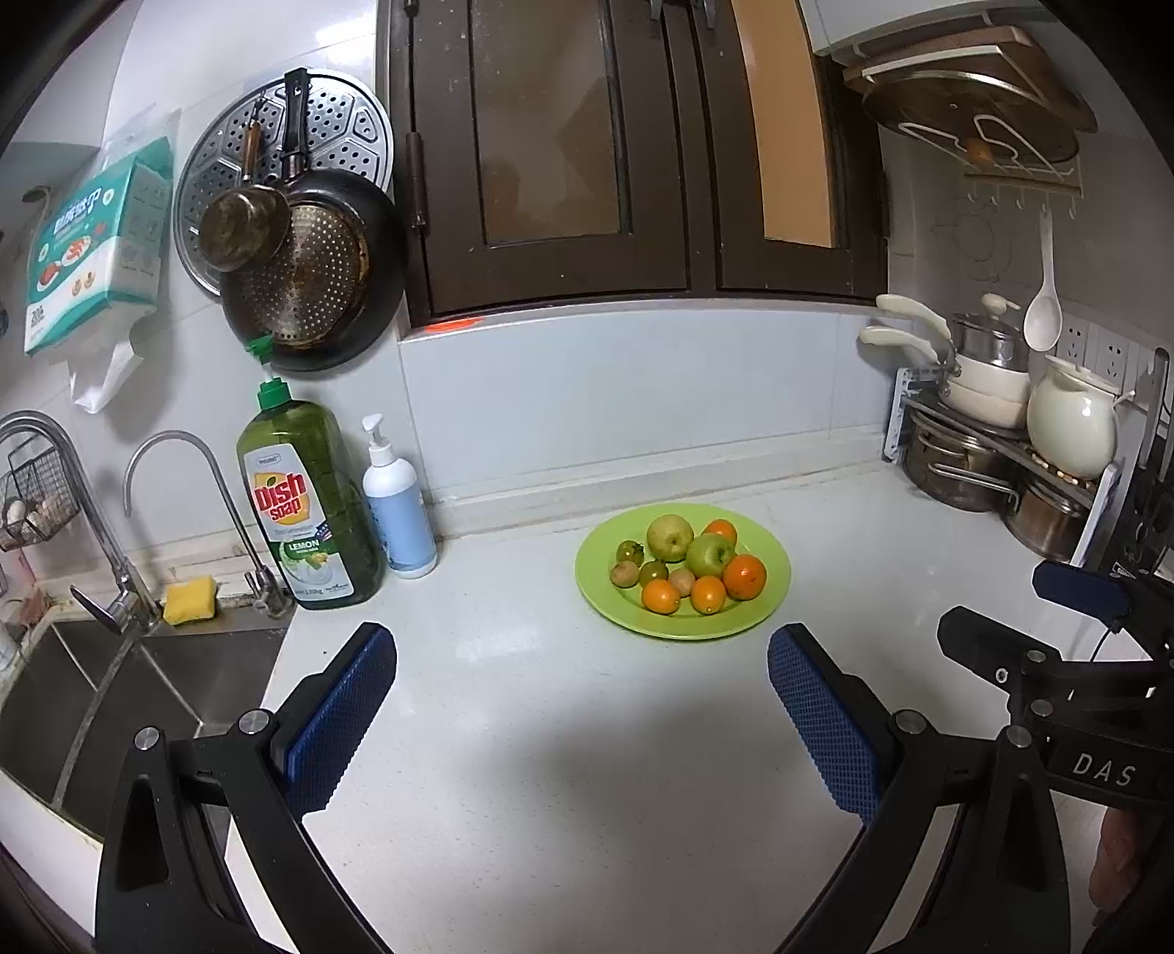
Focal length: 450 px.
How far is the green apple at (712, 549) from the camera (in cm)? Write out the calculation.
True size ≈ 4.7 cm
Opposite edges: (695, 575), (722, 535)
Size in the image = √((722 - 695)² + (575 - 535)²) = 48 px
Distance from the camera = focal length × true size / size in the image = 450 × 4.7 / 48 = 44.1 cm
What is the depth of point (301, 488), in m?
0.369
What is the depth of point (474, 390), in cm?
49.3
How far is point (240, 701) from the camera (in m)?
0.341
